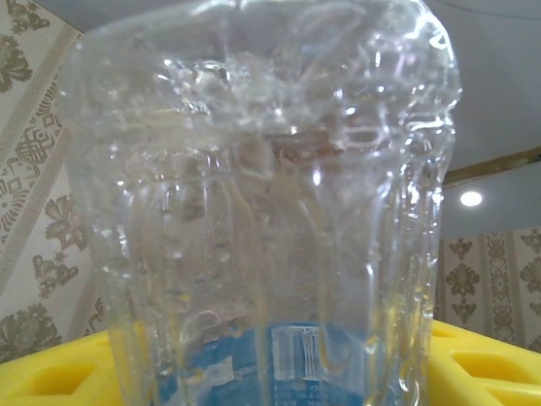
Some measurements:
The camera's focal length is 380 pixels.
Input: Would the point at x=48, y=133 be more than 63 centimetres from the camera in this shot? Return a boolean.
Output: false
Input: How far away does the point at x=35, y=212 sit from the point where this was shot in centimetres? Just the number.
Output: 41
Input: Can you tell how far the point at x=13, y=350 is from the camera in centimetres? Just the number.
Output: 37
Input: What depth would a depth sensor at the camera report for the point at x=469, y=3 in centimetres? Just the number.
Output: 133
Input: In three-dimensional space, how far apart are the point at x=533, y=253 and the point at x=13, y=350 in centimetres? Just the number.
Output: 85
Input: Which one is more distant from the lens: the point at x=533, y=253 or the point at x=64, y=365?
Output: point at x=533, y=253
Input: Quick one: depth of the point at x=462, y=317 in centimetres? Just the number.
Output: 78
